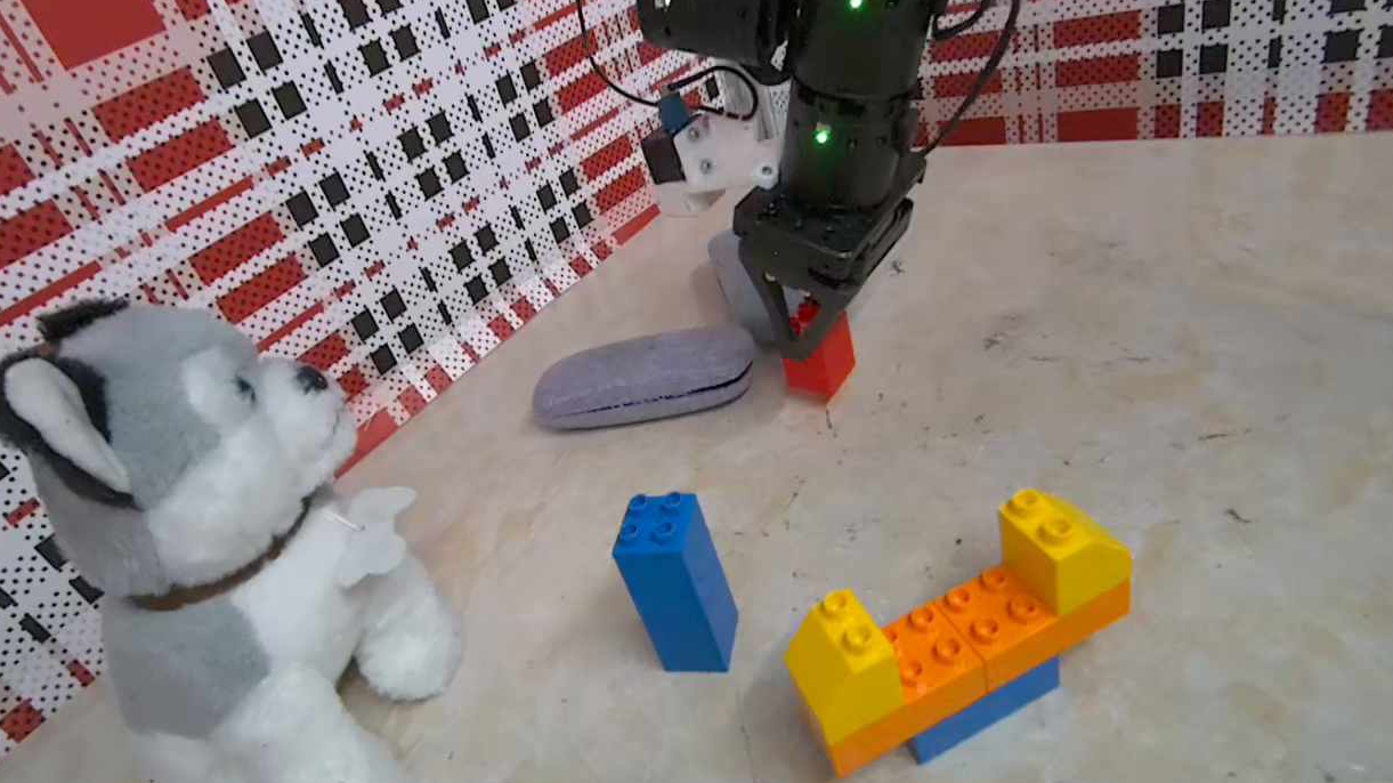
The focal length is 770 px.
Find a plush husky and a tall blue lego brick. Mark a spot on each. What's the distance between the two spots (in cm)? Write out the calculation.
Plush husky: pixel (191, 444), depth ≈ 28.7 cm
Tall blue lego brick: pixel (662, 554), depth ≈ 31.8 cm
Gap across the image ≈ 18.2 cm
Depth gap = 31.8 - 28.7 = 3.1 cm
Straight-line distance = sqrt(gap across the image^2 + depth gap^2) = sqrt(18.2^2 + 3.1^2) = 18.5 cm
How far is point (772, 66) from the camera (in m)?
0.360
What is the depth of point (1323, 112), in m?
0.604
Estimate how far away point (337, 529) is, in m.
0.355
